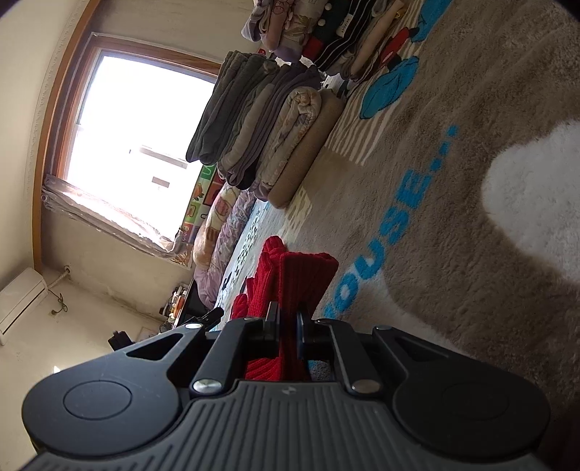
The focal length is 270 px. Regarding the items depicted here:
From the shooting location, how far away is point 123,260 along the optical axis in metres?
2.082

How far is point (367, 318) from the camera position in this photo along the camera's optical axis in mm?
158

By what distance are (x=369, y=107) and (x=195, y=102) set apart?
1.833m

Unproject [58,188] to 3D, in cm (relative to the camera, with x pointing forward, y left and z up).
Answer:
(166.3, 194.9, 48.1)

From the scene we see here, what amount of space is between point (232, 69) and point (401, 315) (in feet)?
1.636

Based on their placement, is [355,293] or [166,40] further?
[166,40]

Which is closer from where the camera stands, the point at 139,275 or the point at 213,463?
the point at 213,463

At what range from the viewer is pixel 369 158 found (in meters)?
0.236

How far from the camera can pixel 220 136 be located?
0.495m

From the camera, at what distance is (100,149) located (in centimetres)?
173.3

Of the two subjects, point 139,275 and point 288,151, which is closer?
point 288,151

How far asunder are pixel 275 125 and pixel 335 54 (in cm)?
17.3

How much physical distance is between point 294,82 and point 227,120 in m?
0.151

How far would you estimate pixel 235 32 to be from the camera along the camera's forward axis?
1409mm

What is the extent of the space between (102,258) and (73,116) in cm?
130.9

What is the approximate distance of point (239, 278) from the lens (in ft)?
2.658

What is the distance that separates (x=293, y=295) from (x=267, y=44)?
429mm

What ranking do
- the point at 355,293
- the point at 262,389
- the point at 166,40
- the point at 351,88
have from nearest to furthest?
1. the point at 262,389
2. the point at 355,293
3. the point at 351,88
4. the point at 166,40

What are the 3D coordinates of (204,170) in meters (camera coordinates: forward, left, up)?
(1.760, 0.565, 0.518)

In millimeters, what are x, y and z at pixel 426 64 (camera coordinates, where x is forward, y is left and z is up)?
(178, -126, 162)

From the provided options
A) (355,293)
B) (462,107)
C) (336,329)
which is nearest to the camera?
(336,329)

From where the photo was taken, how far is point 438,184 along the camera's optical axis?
135 mm

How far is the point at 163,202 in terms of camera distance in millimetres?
1920
